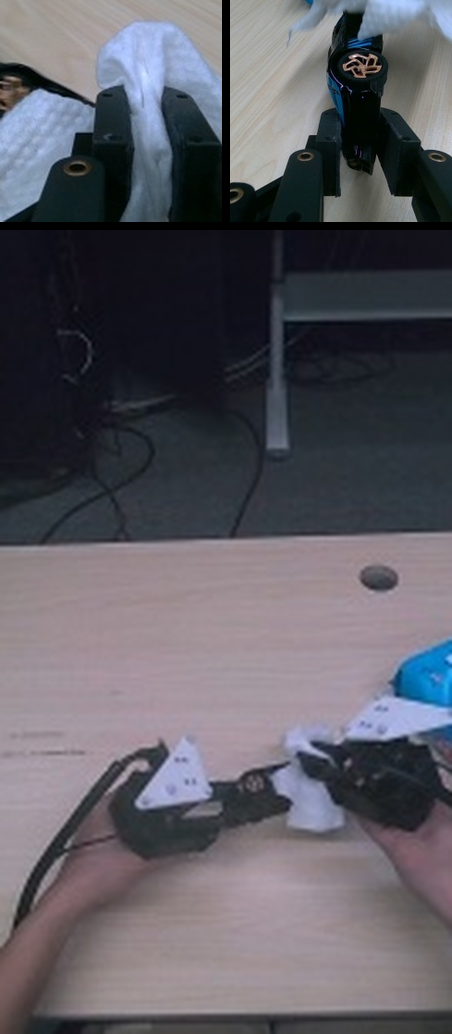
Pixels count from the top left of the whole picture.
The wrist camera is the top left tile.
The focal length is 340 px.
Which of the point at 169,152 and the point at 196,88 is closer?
the point at 169,152

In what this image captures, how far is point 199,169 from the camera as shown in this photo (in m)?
0.074

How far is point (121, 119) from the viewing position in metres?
0.082

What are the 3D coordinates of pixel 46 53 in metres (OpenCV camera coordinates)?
(-0.045, -0.040, 0.235)

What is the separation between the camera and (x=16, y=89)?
12.7cm

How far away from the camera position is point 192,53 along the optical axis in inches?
4.34

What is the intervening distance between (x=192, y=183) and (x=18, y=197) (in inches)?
1.80

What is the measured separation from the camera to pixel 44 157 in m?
0.099

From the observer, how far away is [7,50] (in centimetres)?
23.8

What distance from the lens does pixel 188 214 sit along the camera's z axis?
0.077m

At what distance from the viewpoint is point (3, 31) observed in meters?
0.250

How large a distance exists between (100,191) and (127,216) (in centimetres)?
2.2

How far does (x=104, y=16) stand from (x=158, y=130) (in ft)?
0.612

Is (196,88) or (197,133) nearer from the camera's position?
(197,133)

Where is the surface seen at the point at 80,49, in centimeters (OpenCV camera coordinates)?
(-2.1, -4.4, 23.7)

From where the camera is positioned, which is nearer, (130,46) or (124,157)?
(124,157)

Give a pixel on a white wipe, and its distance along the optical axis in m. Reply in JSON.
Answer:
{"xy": [210, 100], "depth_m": 0.106}

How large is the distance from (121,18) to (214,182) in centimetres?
20.5
